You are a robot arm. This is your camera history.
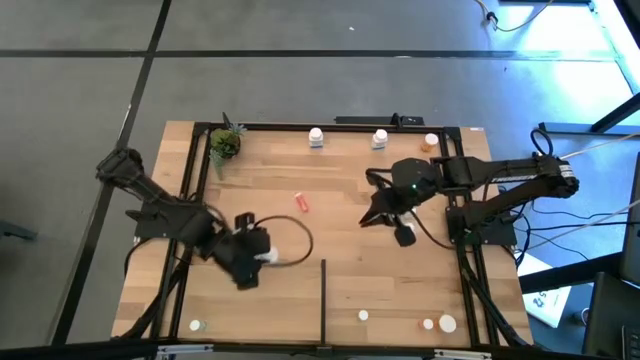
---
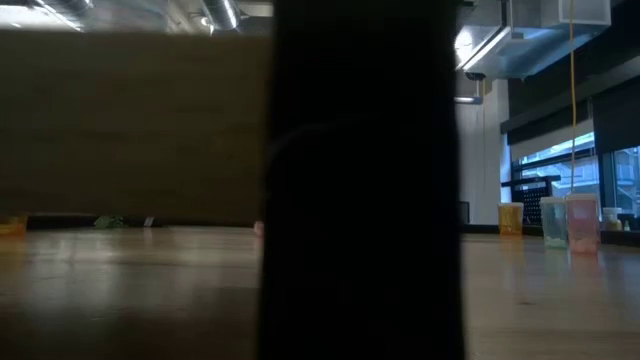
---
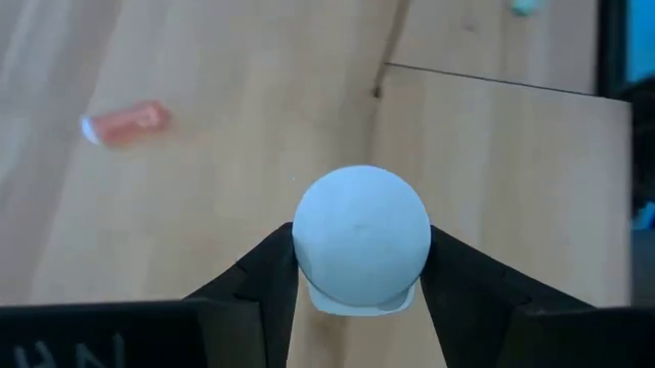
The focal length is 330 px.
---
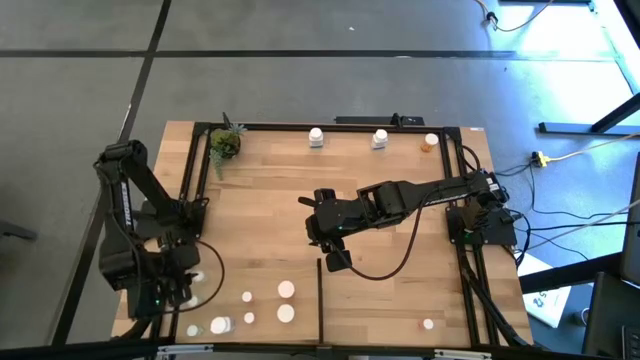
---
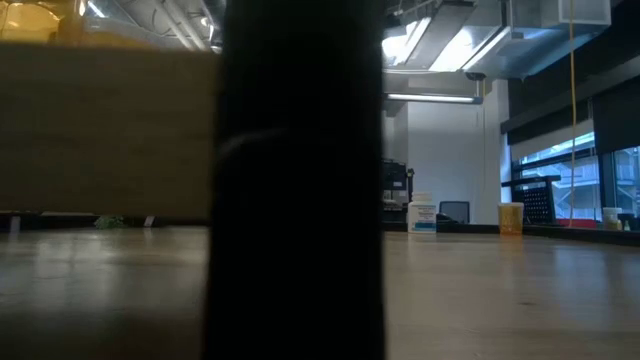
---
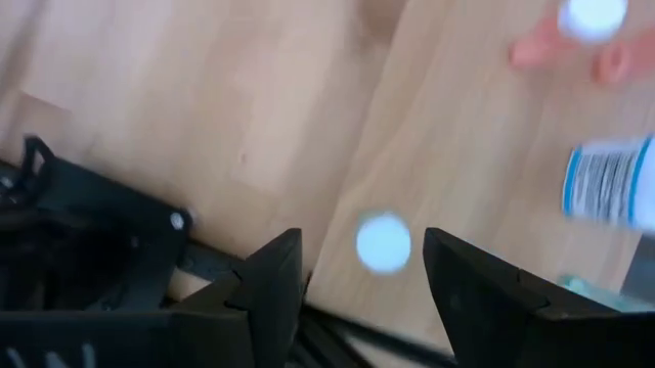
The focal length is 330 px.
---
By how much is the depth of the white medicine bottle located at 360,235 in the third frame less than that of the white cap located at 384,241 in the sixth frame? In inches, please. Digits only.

4.9

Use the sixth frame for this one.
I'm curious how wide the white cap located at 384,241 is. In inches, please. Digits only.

1.4

